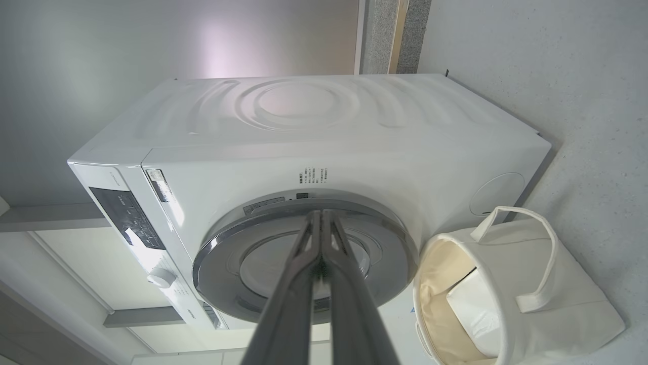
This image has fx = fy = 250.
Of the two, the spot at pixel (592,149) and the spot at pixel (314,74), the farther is the spot at pixel (314,74).
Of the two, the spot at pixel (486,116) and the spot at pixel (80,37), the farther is the spot at pixel (80,37).
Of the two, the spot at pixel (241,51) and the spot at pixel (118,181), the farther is the spot at pixel (241,51).
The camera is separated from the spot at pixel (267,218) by 41.6 cm.
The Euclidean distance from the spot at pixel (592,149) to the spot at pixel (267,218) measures 54.8 cm.
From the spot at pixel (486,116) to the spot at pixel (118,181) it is 72.5 cm.
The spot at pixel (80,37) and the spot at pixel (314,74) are 102.4 cm apart.
